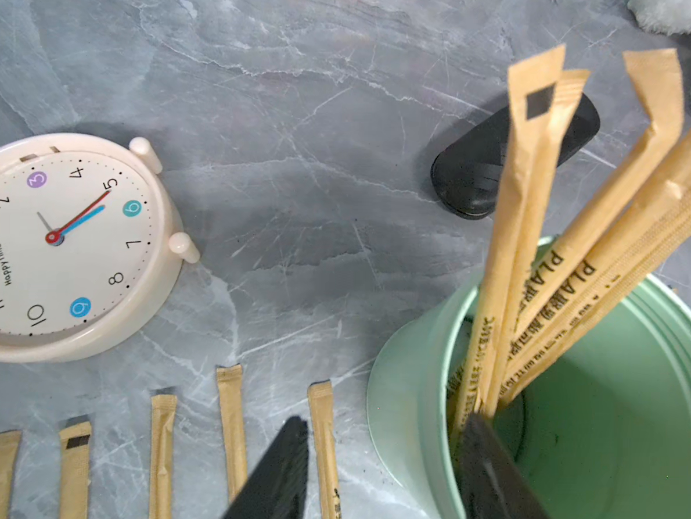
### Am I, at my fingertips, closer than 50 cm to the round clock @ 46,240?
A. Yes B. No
A.

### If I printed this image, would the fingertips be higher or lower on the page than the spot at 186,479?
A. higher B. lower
A.

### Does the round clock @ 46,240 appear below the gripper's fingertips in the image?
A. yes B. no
B.

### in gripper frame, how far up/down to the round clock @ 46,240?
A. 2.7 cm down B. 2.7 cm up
A.

